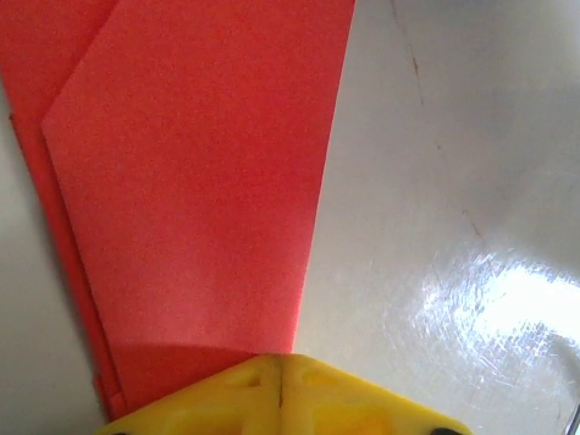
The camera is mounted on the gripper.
How far is the spot at (202, 295) from me, looking through this camera, in inches? Roughly is fine.
=> 3 in
Using depth, how far is the spot at (528, 209) from the spot at (84, 329)?
1. 3 in 2. 25 in 3. 13 in 4. 6 in
=> 4. 6 in
How far away does the spot at (230, 224) sit from the point where this was shot?
1. 7 in 2. 2 in 3. 13 in 4. 3 in
=> 4. 3 in
How far back from the lens is the spot at (517, 351)?
1. 7 in 2. 13 in
=> 1. 7 in
